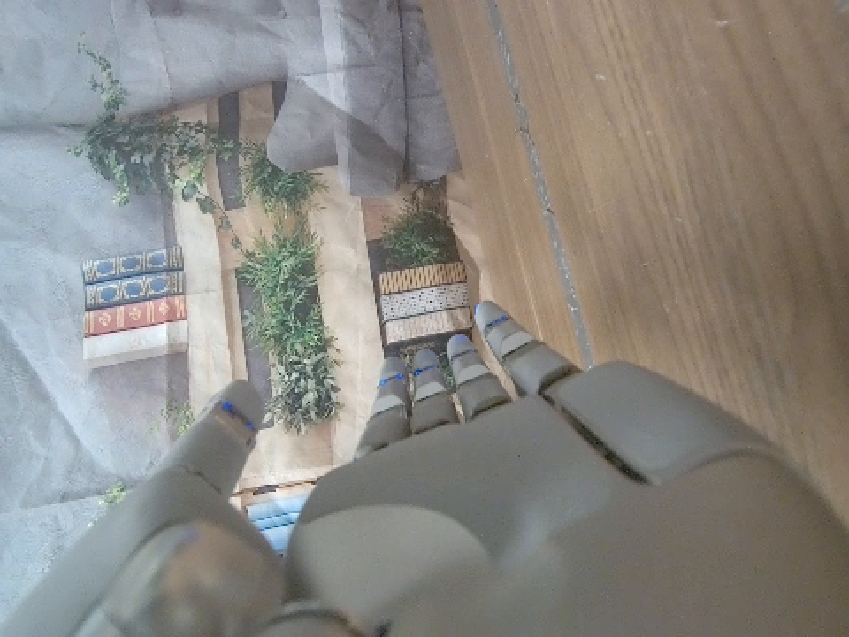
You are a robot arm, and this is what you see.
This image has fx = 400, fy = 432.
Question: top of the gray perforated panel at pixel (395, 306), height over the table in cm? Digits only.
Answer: 14.3

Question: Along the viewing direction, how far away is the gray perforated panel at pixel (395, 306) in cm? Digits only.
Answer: 52.9

